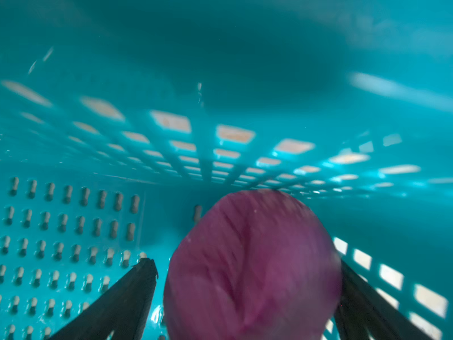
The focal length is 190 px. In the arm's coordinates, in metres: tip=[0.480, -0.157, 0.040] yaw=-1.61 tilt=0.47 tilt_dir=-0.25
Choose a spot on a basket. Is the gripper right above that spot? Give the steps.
Basket: at (61, 235)
Going straight down, the gripper lands at: (237, 271)
Gap right in the picture: about -0.097 m
Gap up in the picture: about 0.012 m
Picture right, in the arm's axes = (cos(yaw), sin(yaw)) = (cos(-1.61), sin(-1.61)) = (-0.039, -0.999)
Picture up, in the arm's axes = (-sin(yaw), cos(yaw)) = (0.999, -0.039)
Move = gap right * picture right + gap up * picture up = -0.097 * (-0.039, -0.999) + 0.012 * (0.999, -0.039) = (0.016, 0.096) m
Goal = tip + move = (0.480, -0.157) + (0.016, 0.096) = (0.496, -0.061) m
Distance to move = sqrt(0.016^2 + 0.096^2) = 0.097 m
Lined up (within 0.02 m)? 0.097 >= 0.02, so no
